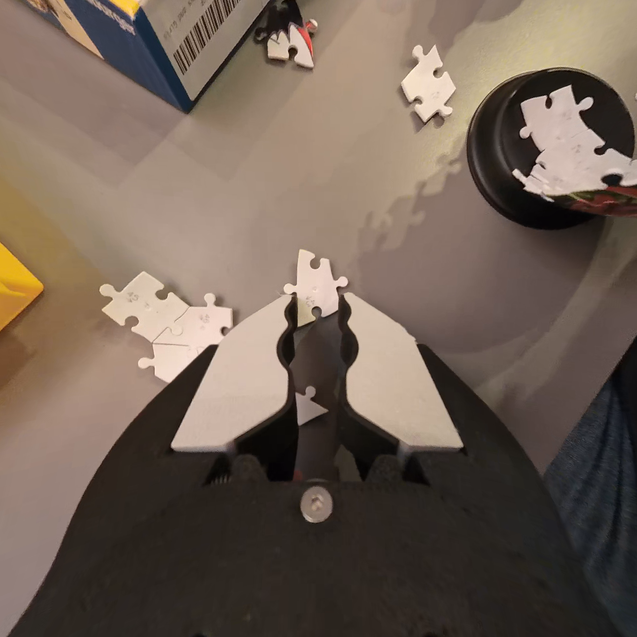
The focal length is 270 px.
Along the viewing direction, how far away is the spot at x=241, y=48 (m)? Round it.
0.15

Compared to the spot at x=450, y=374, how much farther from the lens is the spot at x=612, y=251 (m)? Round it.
0.07

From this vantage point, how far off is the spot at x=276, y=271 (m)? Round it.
0.15

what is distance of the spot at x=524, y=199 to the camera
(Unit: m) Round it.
0.14

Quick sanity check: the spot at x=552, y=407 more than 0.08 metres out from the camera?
yes

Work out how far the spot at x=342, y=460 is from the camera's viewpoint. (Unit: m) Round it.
0.14

